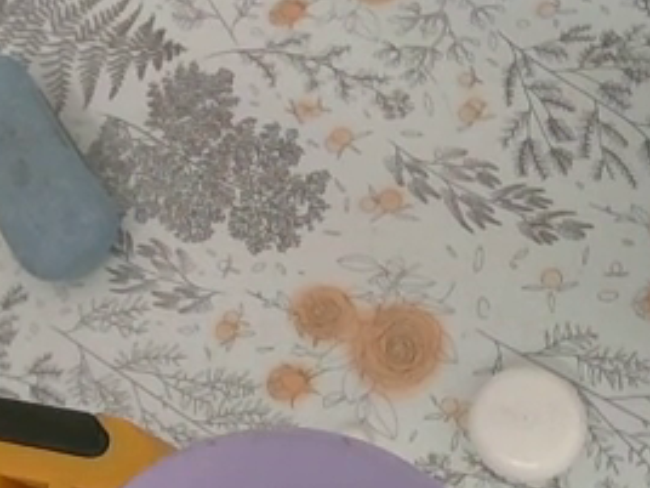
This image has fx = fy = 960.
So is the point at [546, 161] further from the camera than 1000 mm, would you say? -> no
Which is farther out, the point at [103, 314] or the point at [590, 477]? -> point at [103, 314]
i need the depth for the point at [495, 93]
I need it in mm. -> 507
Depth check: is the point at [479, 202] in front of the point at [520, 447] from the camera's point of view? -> no
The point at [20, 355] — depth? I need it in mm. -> 518
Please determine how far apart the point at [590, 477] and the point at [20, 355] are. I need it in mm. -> 302
